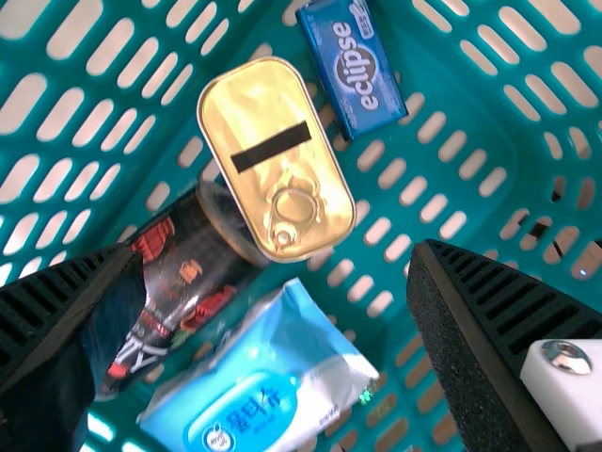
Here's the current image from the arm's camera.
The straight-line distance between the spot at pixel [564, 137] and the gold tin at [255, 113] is 6 inches.
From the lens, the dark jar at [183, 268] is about 7 inches away.
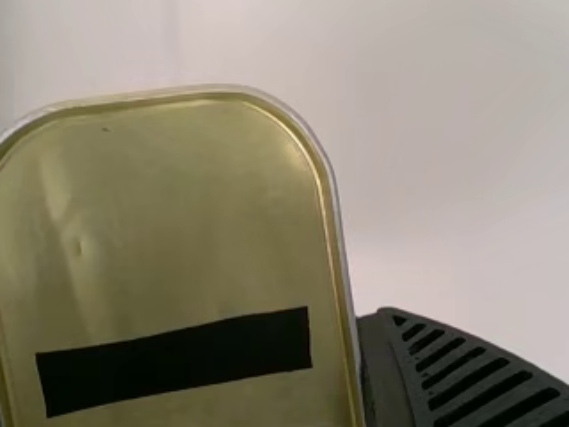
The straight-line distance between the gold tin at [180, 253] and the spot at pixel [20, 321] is 1 inch.
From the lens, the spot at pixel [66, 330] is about 4 inches away.
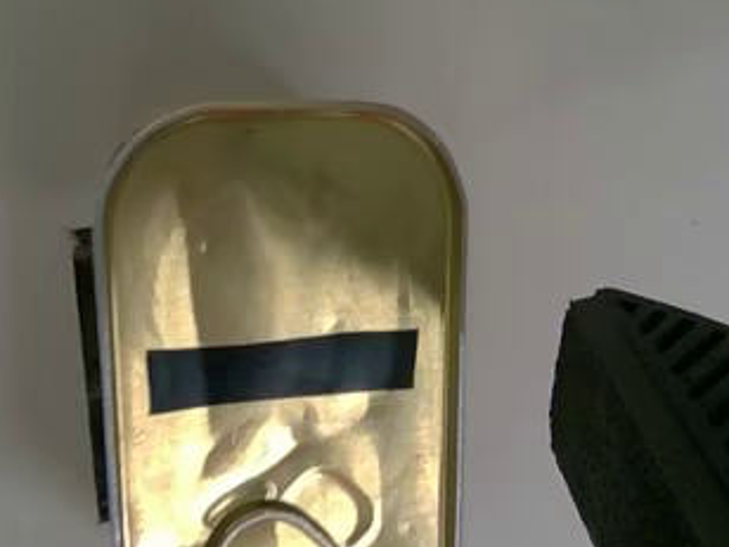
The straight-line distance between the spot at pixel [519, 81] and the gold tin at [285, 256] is 3 inches.
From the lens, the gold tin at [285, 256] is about 5 inches away.
